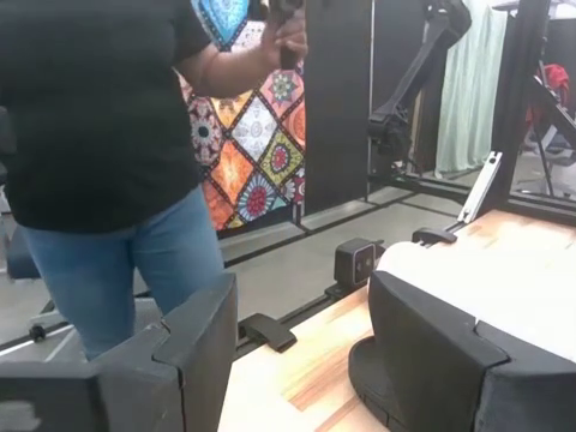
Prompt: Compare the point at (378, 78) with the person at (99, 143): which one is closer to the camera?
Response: The person at (99, 143)

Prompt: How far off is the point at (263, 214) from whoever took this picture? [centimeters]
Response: 288 centimeters

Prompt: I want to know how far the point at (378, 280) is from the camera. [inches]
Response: 4 inches

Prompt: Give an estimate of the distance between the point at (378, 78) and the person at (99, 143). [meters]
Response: 3.16 meters

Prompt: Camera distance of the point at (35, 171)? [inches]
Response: 22 inches

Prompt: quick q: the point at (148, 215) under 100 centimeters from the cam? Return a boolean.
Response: True

